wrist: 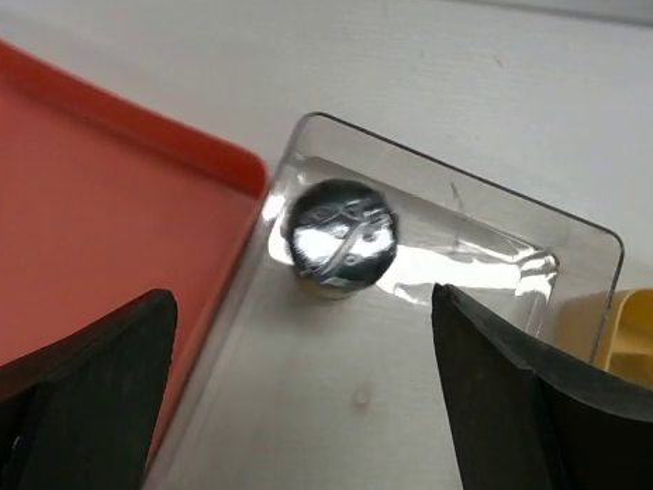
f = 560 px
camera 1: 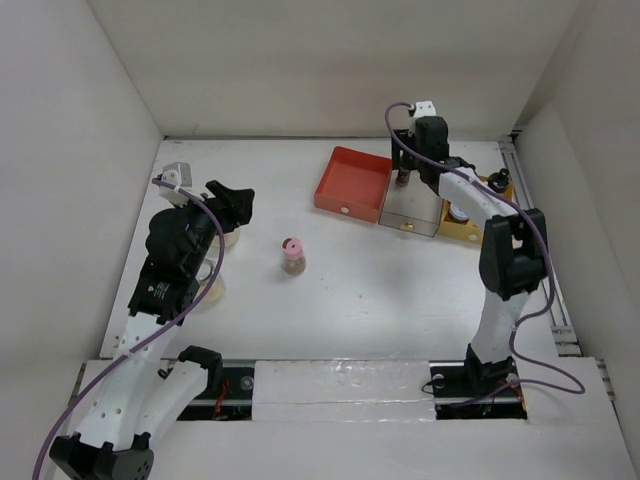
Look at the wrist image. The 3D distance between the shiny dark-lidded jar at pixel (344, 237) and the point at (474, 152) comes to 150 mm.
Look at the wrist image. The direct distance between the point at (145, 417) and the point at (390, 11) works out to 271 mm.
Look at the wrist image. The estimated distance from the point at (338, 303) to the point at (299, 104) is 111 mm.
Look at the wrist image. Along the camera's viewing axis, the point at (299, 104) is 307 mm out.
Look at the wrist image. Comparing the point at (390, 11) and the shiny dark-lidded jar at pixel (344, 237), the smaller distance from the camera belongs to the shiny dark-lidded jar at pixel (344, 237).
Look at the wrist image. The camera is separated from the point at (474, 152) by 307 mm.
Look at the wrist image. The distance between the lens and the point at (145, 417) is 125 mm.
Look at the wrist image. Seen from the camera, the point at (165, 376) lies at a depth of 141 mm.
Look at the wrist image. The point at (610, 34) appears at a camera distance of 321 mm.
